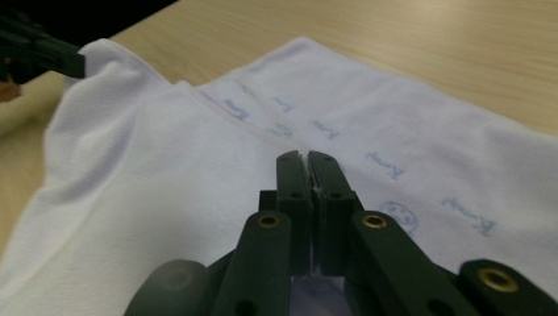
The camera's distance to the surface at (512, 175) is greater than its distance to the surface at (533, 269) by 1.8 in.
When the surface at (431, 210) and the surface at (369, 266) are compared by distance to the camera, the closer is the surface at (369, 266).
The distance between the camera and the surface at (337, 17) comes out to 13.5 in.
